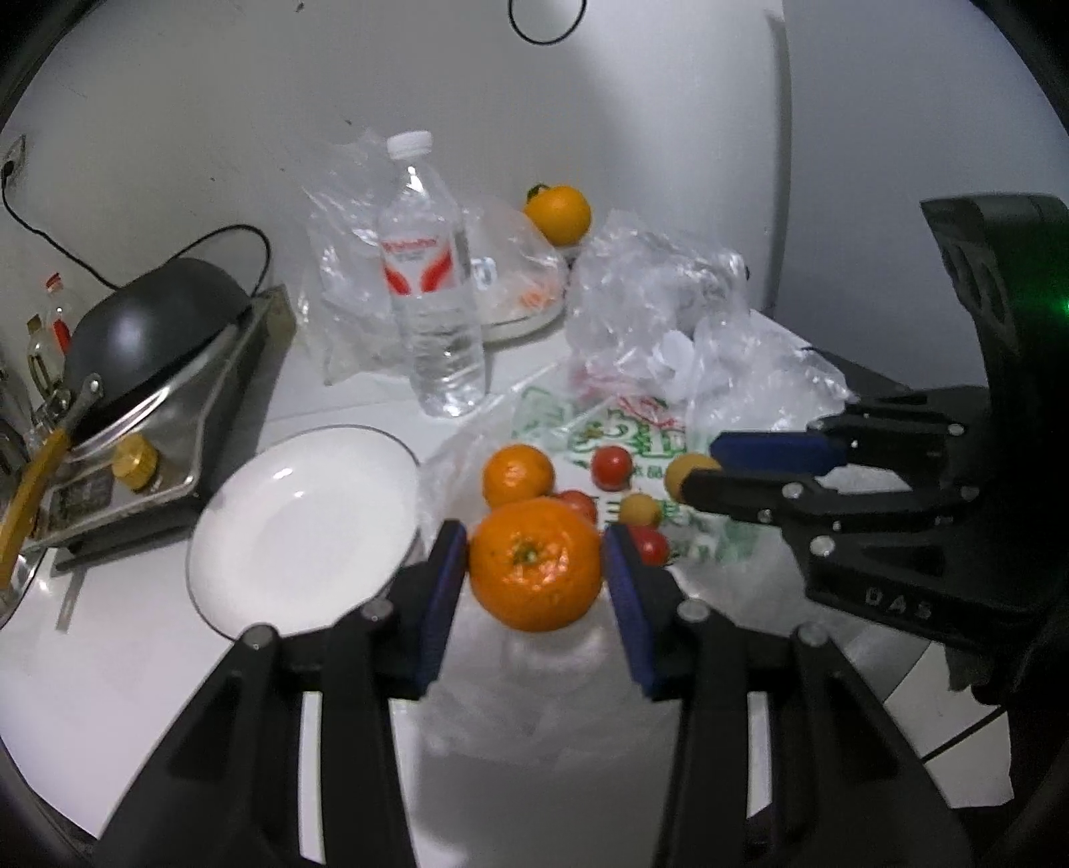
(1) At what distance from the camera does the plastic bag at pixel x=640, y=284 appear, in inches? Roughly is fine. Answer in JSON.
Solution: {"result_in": 12}
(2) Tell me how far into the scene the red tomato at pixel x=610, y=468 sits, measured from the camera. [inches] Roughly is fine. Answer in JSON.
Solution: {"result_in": 10}
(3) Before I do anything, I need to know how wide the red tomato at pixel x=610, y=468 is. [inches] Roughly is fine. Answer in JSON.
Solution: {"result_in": 1}
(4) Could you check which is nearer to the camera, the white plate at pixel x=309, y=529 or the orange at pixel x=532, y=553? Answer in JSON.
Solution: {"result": "orange"}
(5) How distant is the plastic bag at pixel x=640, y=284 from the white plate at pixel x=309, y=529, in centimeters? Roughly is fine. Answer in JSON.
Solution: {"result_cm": 30}
